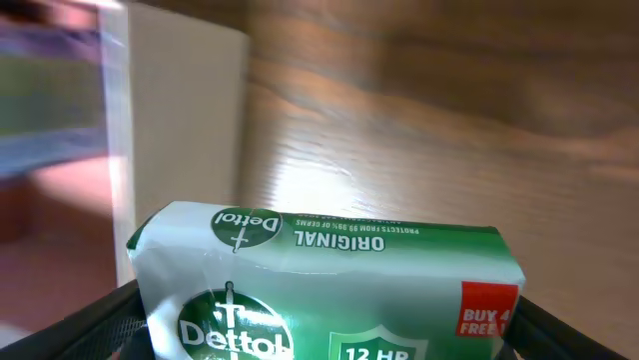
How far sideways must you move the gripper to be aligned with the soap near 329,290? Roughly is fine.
right: 3 mm
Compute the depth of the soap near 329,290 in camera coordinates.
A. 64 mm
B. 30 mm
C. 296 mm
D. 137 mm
A.
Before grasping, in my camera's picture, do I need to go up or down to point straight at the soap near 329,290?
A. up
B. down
A.
